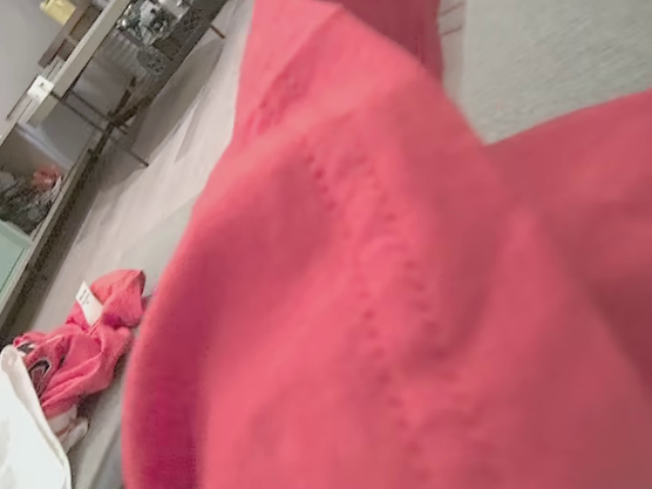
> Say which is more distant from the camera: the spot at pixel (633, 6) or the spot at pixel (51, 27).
the spot at pixel (51, 27)
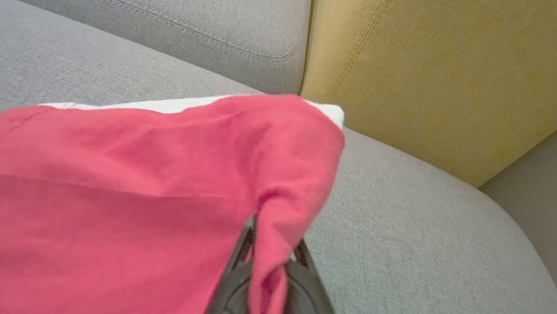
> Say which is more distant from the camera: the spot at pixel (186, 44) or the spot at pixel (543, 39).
the spot at pixel (186, 44)
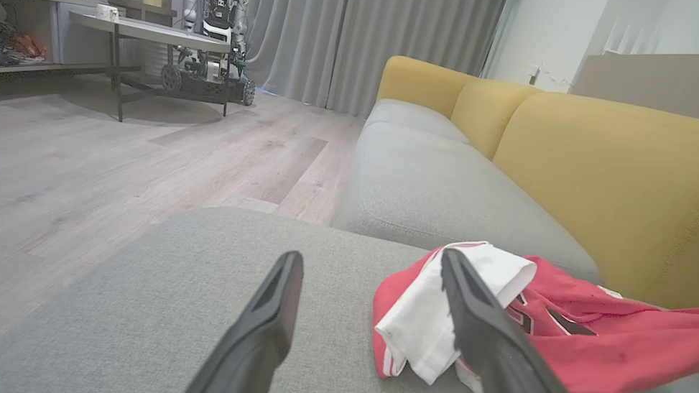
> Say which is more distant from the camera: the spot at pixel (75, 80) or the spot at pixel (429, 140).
the spot at pixel (75, 80)
